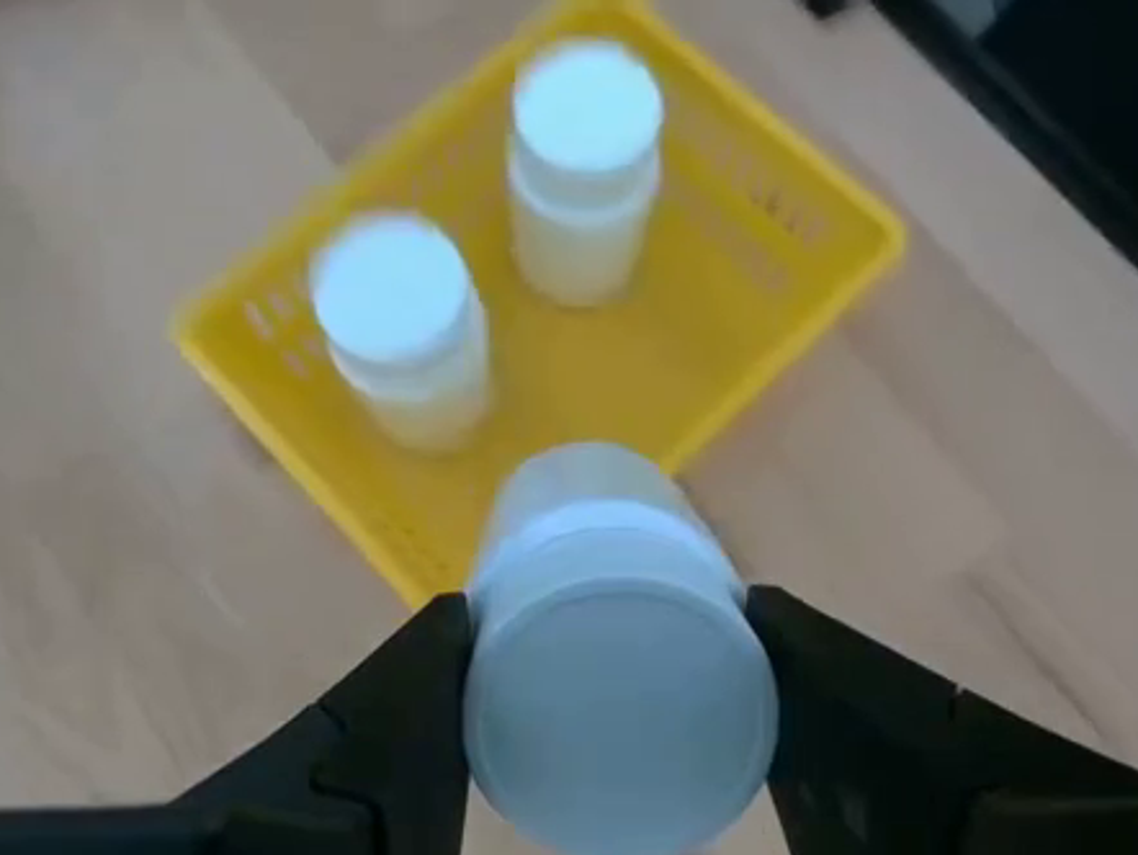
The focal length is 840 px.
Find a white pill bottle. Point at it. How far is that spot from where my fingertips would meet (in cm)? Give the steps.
Where the fingertips would meet: at (599, 618), depth ≈ 11.0 cm
White pill bottle: at (616, 676), depth ≈ 9.1 cm
Forward = object depth − fingertip depth = 9.1 − 11.0 = -1.9 cm
Right of the fingertips ≈ 0.0 cm
Down from the fingertips ≈ 0.3 cm
Straight-line distance = √(forward² + right² + down²) = √((-1.9)² + 0.0² + 0.3²) = 1.9 cm
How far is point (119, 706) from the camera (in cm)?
24.8
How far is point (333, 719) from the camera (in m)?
0.071
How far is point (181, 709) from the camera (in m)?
0.247
